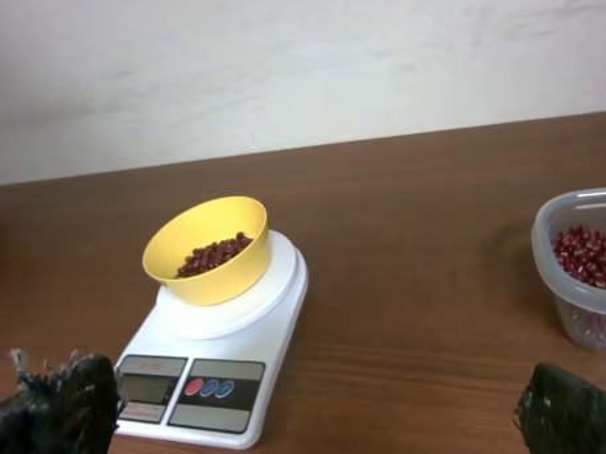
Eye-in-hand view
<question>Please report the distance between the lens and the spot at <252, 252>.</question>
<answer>36.8 cm</answer>
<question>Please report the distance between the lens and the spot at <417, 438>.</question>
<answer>28.2 cm</answer>
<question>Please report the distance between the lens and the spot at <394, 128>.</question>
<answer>63.9 cm</answer>
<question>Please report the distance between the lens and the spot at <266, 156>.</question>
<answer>71.3 cm</answer>
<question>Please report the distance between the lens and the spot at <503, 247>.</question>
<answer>39.9 cm</answer>
